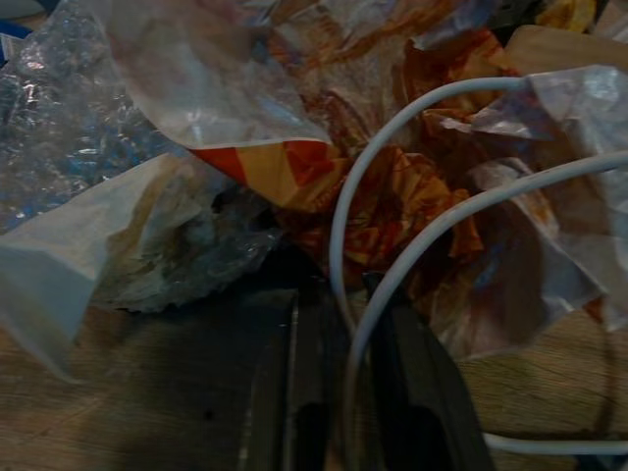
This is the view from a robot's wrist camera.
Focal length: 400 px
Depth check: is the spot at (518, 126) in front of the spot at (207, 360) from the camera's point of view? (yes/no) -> Yes.
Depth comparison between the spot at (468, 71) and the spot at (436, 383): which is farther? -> spot at (468, 71)
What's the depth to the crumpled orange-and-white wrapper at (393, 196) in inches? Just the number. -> 4
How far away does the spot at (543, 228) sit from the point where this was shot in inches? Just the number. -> 3
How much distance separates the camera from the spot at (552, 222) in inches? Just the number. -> 3
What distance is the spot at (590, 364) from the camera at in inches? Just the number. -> 4
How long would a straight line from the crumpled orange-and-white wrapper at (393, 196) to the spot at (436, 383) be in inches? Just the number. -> 2
